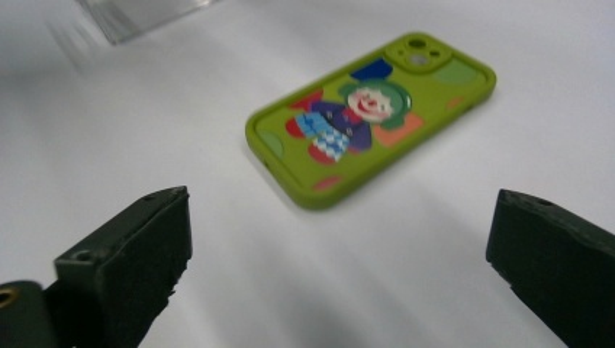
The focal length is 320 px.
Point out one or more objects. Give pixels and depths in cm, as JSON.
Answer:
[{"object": "phone", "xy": [370, 119], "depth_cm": 18.1}]

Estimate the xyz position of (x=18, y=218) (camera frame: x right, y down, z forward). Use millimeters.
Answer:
(-165, 25, 178)

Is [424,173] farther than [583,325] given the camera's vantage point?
Yes

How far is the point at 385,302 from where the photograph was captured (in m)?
0.134

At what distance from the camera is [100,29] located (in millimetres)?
287

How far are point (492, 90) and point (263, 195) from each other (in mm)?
151

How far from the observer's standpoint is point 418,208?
0.157 metres

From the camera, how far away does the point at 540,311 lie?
0.076m

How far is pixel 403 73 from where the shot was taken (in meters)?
0.203

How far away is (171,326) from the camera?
0.446 ft

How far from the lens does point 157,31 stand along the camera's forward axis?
0.284 meters

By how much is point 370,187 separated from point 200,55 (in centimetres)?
18.1

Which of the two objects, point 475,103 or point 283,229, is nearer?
point 283,229

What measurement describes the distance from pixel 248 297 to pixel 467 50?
0.723 ft

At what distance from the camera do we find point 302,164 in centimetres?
16.7

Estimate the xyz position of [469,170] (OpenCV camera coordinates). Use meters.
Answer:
(0.087, -0.002, 0.167)

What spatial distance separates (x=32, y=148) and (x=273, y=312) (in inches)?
7.95

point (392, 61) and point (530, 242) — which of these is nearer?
point (530, 242)
